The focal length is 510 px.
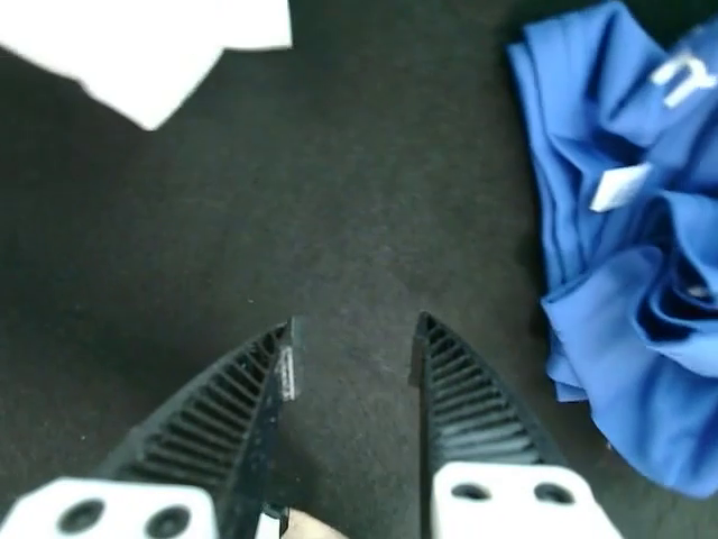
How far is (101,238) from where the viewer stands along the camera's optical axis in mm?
211

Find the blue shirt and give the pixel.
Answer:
(628,282)

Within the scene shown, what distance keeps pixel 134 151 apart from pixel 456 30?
0.134m

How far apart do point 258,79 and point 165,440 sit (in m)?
0.152

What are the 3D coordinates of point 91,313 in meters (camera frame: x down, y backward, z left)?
(0.019, -0.218, 0.114)

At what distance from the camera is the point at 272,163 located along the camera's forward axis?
202 millimetres

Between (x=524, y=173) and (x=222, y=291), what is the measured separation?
13.1 centimetres

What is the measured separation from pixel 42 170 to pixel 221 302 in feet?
0.300

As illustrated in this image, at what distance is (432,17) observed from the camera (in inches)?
7.54

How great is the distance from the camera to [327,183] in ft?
0.664

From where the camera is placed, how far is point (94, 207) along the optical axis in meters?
0.209

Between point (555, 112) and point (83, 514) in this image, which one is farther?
point (555, 112)

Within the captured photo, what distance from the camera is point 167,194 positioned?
205mm

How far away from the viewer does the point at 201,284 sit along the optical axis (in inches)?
8.32

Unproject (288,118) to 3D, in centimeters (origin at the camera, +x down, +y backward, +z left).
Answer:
(-5.9, -19.9, 2.7)

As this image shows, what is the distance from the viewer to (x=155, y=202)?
0.675 ft
